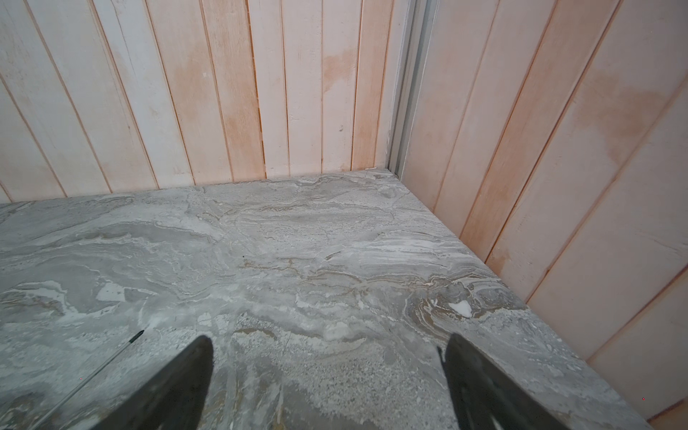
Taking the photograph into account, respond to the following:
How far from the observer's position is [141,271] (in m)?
0.271

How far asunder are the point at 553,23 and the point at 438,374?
13.43 inches

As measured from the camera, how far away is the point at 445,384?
0.186 meters

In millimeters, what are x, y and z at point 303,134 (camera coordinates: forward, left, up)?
(477, 52, 140)

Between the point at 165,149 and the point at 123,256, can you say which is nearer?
the point at 123,256

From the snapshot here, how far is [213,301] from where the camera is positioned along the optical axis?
0.794ft

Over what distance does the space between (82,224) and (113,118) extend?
16.9 cm

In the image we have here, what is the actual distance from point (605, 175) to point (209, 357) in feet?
1.116

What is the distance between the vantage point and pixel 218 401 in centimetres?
17.5

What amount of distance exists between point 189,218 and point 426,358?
339 mm

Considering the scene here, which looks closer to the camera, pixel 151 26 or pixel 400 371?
pixel 400 371

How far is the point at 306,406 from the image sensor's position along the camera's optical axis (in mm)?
173

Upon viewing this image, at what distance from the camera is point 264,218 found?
35.5cm

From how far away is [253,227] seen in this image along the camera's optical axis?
33.8 centimetres

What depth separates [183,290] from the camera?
252mm

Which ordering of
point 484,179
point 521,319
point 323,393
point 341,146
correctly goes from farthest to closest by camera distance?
point 341,146 > point 484,179 > point 521,319 > point 323,393

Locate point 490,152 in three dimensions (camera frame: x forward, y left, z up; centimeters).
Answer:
(33.2, -22.1, 7.5)

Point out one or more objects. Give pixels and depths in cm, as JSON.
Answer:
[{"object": "shaft", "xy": [111, 359], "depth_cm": 19.6}]
